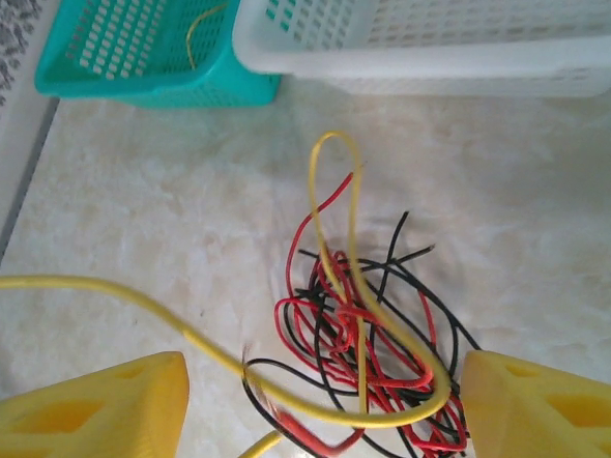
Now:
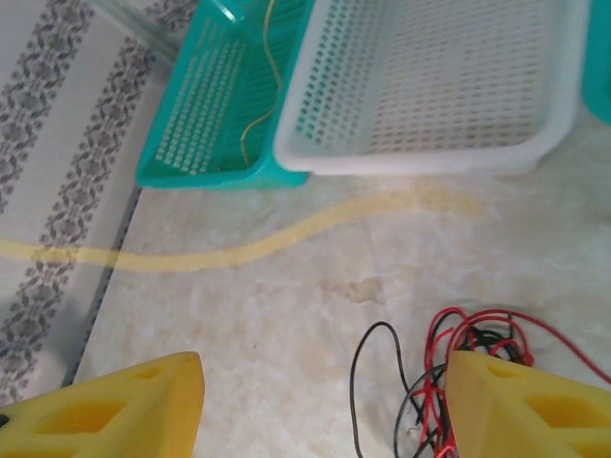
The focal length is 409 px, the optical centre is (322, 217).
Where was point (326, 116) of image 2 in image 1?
[309, 2]
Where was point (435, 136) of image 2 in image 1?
[461, 40]
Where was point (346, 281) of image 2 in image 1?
[327, 234]
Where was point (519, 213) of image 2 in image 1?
[578, 153]
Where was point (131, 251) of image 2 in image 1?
[43, 184]
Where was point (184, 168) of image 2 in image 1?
[109, 75]
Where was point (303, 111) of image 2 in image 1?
out of view
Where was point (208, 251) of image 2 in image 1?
[143, 187]
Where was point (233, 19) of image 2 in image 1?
out of view
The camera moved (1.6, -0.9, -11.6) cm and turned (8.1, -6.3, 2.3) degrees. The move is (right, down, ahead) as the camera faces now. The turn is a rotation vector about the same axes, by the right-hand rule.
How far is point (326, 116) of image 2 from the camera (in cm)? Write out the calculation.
Same point in image 1: (309, 2)
Lens distortion: small
With the camera's turn undone = (309, 2) rotated by (-8.1, 6.3, -2.3) degrees = (347, 71)
Disparity in y = 71 - 116 = -45 px
Pixels from centre = 71 - 217 = -146 px
Depth = (focal length * move down - pixels from centre * move ahead) / disparity = (409 * (-0.9) - (-146) * (-11.6)) / (-45) = (-368.1 - 1693.6) / (-45) = -2061.7 / (-45) = 45.8 cm
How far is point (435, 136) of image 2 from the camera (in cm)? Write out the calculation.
Same point in image 1: (461, 40)
Lens distortion: small
With the camera's turn undone = (461, 40) rotated by (-8.1, 6.3, -2.3) degrees = (499, 93)
Disparity in x = 499 - 435 = 64 px
Pixels from centre = 499 - 322 = 177 px
Depth = (focal length * move right - pixels from centre * move ahead) / disparity = (409 * 1.6 - 177 * (-11.6)) / 64 = (654.4 - (-2053.2)) / 64 = 2707.6 / 64 = 42.3 cm
